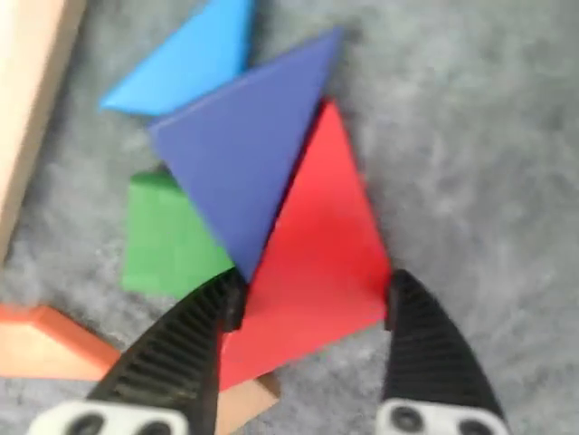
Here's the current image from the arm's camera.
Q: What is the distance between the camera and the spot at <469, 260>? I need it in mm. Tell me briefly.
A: 114mm, roughly.
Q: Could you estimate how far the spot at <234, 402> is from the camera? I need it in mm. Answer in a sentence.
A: The depth is 135mm.
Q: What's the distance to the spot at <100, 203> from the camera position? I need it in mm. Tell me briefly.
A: About 114mm from the camera.
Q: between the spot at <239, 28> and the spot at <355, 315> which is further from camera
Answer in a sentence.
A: That's the spot at <355, 315>.
